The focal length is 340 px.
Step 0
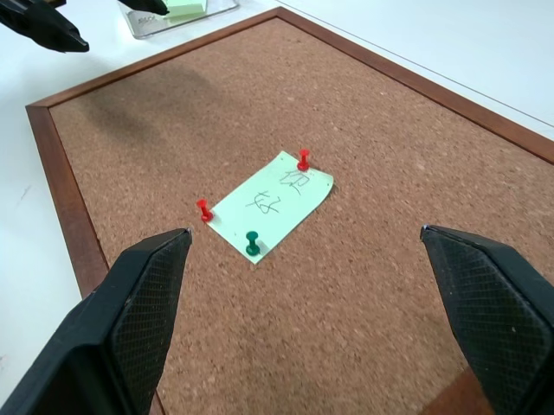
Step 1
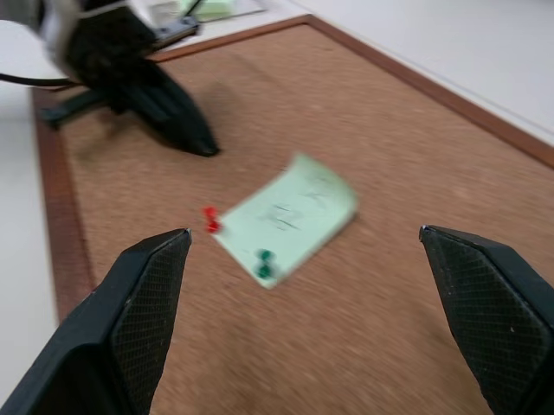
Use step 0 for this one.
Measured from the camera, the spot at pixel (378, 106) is 0.265 m away.
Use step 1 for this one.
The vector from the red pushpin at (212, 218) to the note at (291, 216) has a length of 0.044 m.
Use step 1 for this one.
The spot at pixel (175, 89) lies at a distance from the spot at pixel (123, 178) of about 0.068 m.
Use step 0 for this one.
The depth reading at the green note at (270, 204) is 0.213 m.
